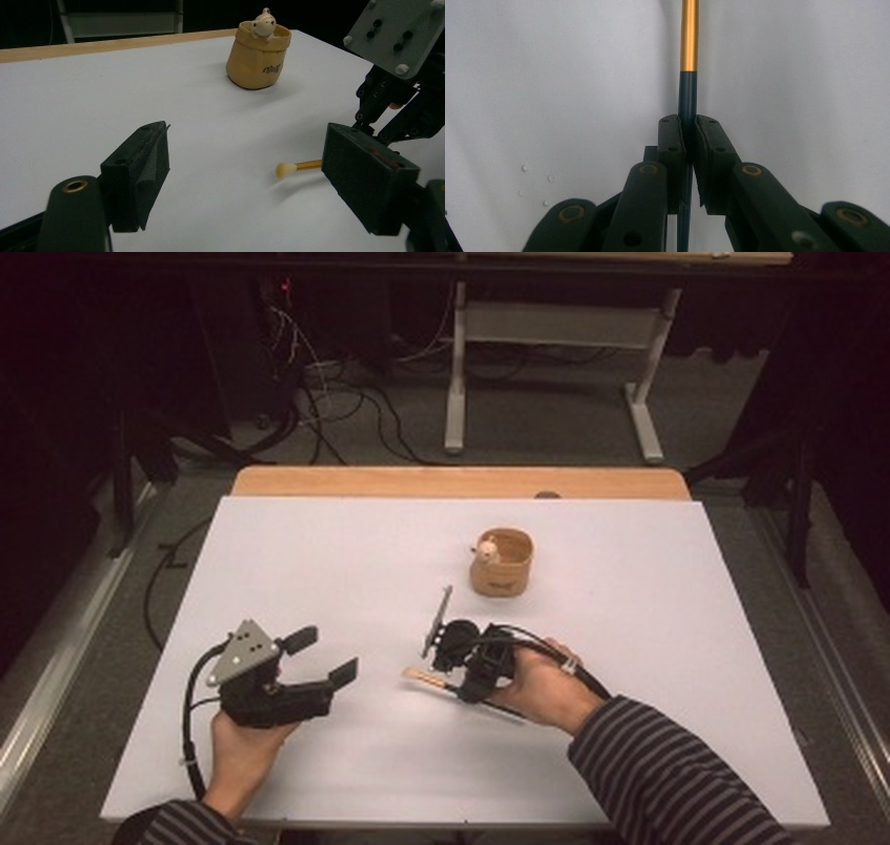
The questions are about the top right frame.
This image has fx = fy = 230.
Depth reading at the thin stick at pixel (689, 32)? It's roughly 86mm from the lens.
Depth reading at the spot at pixel (607, 83)? It's roughly 115mm from the lens.
Depth reading at the spot at pixel (498, 170)? It's roughly 122mm from the lens.
Depth reading at the spot at pixel (524, 213)? It's roughly 125mm from the lens.
Depth reading at the spot at pixel (508, 35)? It's roughly 111mm from the lens.
Depth reading at the spot at pixel (535, 135)? It's roughly 119mm from the lens.
distance camera the spot at pixel (550, 95) Around 116mm.
Give me the range from the camera to the spot at pixel (569, 164). The depth is 121mm.
